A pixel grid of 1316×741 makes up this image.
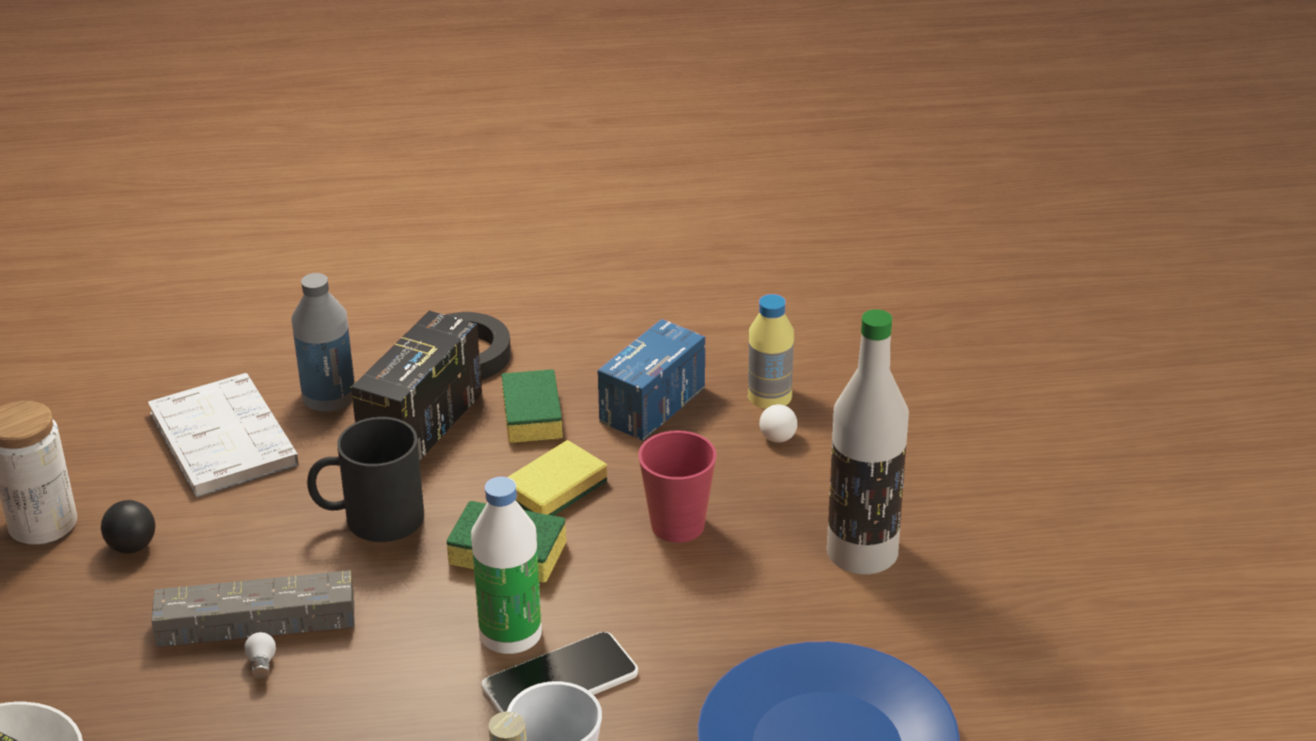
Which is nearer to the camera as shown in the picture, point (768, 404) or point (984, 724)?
point (984, 724)

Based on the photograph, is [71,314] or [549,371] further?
[71,314]

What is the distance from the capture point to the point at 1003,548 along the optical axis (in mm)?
2236

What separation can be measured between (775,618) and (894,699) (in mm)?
168

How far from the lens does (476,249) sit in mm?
2724

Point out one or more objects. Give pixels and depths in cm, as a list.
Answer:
- jar [34,475]: 219.7 cm

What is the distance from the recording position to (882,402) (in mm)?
2090

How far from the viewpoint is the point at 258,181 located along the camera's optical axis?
113.01 inches

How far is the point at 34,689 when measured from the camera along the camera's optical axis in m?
2.078

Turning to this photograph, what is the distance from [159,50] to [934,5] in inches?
47.21

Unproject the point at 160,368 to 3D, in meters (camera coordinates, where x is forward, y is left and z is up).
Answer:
(2.518, 0.598, 0.003)

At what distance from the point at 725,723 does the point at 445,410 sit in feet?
1.870

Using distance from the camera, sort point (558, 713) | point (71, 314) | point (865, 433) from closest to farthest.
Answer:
point (558, 713) < point (865, 433) < point (71, 314)

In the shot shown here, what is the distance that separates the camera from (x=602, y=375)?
2379 mm

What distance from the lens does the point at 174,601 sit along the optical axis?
212.7 centimetres

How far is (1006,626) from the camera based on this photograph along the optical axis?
2.138 m

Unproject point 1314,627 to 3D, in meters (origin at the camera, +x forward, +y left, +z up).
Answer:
(2.133, -0.668, -0.262)

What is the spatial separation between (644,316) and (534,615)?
0.594 metres
